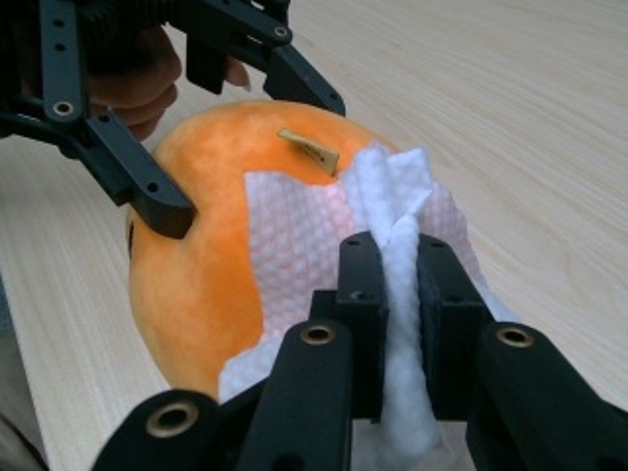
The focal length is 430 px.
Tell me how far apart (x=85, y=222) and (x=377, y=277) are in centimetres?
24.7

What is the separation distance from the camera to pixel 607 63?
33.3 centimetres

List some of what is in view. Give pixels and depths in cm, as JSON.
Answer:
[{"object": "small yellowish tag", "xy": [309, 150], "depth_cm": 12.1}, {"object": "white tissue", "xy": [326, 230], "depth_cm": 11.3}]

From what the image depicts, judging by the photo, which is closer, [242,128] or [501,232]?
[242,128]

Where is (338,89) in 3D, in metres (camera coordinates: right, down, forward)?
(0.021, -0.119, 0.347)

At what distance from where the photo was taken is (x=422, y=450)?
7.4cm

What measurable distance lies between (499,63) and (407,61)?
0.08 meters

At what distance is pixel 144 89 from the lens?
0.631 ft

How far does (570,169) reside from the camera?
25.7 centimetres

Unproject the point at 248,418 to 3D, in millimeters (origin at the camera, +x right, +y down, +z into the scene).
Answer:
(-10, 28, 65)

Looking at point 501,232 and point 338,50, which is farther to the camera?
point 338,50

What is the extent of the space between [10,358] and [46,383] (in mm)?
152

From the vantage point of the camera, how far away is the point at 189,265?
0.438ft

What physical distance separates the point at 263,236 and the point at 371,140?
0.06m

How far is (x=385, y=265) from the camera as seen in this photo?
94 mm

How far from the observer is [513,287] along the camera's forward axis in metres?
0.21

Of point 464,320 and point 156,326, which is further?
point 156,326

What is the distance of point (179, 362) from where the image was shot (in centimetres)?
12.2
